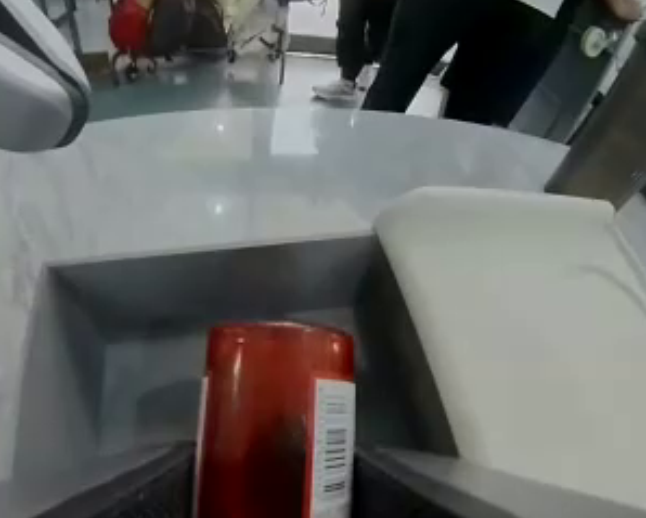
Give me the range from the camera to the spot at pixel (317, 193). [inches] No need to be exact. Maybe 9 inches.
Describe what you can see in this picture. A red bottle-like container is between my gripper's fingers over an open grey bin on a pale table, with people's legs visible in the background.
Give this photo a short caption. Red container above a grey bin
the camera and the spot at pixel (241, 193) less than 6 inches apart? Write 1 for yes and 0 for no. 0
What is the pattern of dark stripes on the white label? It is a barcode.
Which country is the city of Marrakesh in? Morocco
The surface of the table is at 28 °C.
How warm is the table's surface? The table's surface is at 28 °C.
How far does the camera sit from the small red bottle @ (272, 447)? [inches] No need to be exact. 3 inches from the camera.
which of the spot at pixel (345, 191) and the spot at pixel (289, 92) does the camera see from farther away The more distant is the spot at pixel (289, 92).
